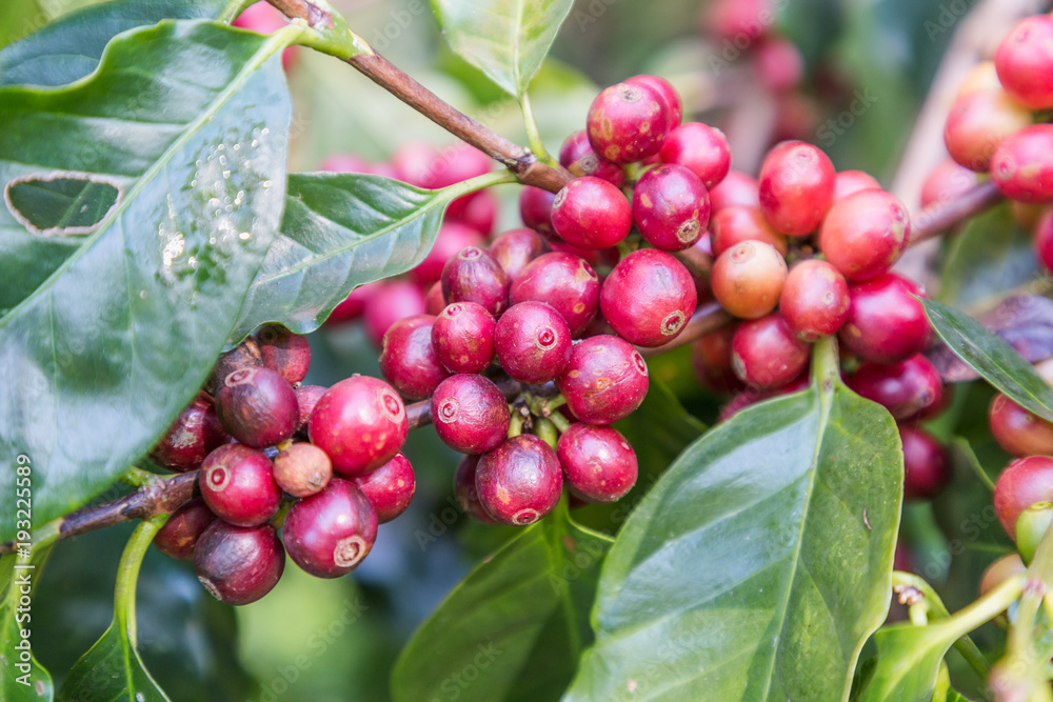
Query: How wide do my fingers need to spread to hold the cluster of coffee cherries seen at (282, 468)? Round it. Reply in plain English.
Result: I'd say 4 cm.
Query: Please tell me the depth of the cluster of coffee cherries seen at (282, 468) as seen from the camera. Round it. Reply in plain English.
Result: About 15 cm.
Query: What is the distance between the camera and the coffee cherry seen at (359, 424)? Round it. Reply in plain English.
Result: It's about 15 cm away.
